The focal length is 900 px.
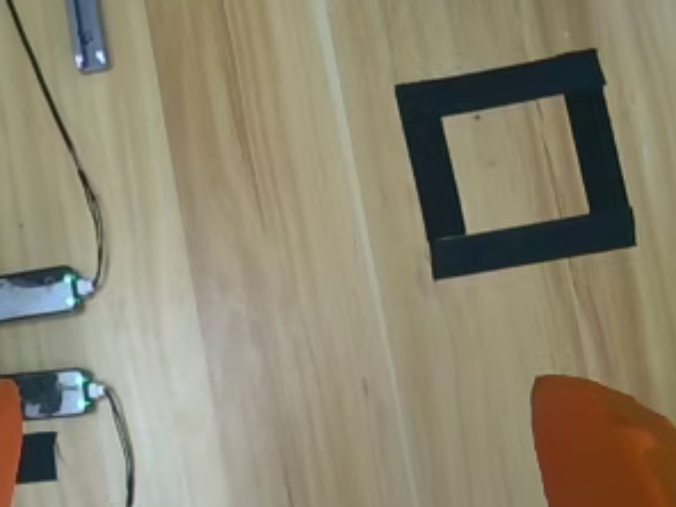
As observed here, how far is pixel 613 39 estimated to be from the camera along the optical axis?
1.585 feet

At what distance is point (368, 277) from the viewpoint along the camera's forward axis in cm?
45.6

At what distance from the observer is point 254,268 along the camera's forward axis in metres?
0.454

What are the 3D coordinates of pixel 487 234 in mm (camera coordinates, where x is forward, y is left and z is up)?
(463, -74, 9)

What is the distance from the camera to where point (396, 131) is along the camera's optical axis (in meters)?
0.470

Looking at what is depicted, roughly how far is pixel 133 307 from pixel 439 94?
0.620ft

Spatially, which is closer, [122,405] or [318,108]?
[122,405]

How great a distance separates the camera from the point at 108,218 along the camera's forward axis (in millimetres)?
455

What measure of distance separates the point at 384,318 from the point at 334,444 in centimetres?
6.8

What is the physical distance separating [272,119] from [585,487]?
360 millimetres

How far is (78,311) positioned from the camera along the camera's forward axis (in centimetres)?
44.6

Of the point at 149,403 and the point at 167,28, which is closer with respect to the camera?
the point at 149,403

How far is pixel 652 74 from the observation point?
0.481 m

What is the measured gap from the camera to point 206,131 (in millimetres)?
465

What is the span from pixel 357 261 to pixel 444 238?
0.147ft

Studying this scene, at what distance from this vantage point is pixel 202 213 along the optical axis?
458 millimetres

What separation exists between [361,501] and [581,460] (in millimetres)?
320

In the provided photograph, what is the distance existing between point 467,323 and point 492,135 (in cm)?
9.6

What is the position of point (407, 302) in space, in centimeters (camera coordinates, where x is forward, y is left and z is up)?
(45.5, -3.4, -2.5)

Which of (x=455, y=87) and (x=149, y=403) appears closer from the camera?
(x=149, y=403)

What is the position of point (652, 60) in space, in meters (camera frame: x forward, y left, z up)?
(0.482, -0.157, 0.095)
